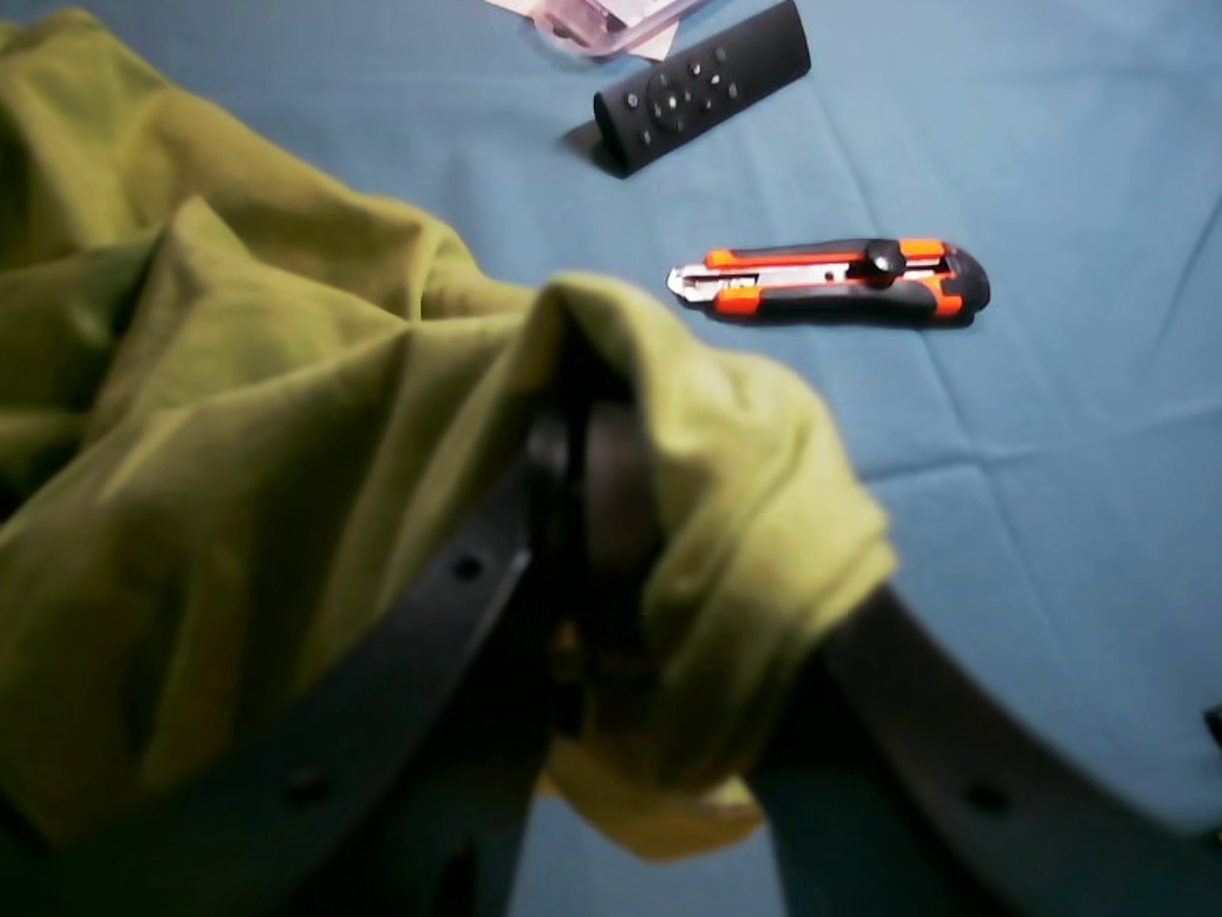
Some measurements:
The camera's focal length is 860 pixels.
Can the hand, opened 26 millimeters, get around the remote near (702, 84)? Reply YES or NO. NO
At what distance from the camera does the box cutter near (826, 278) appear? 406 millimeters
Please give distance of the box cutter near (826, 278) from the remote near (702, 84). 124 millimeters
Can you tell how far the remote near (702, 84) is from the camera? 437 millimeters
